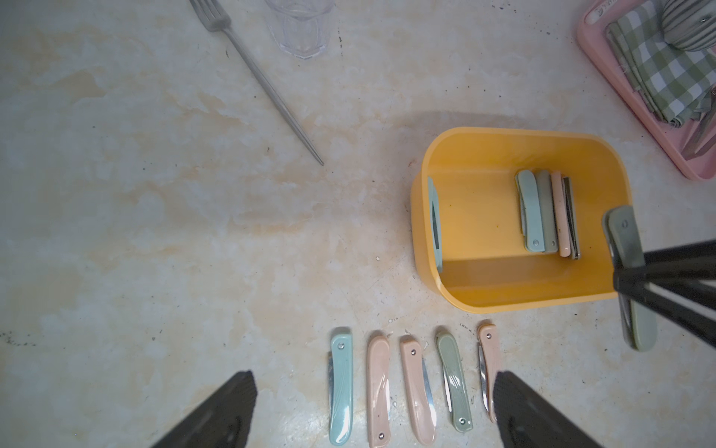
Operator: Left of the end effector or right of it, where's the fork at 212,14?
Robot: left
Operator: by how far is the fork at 212,14 above or below the gripper axis in the wrist cam image
Measure in inches.
Robot: 6.3 inches up
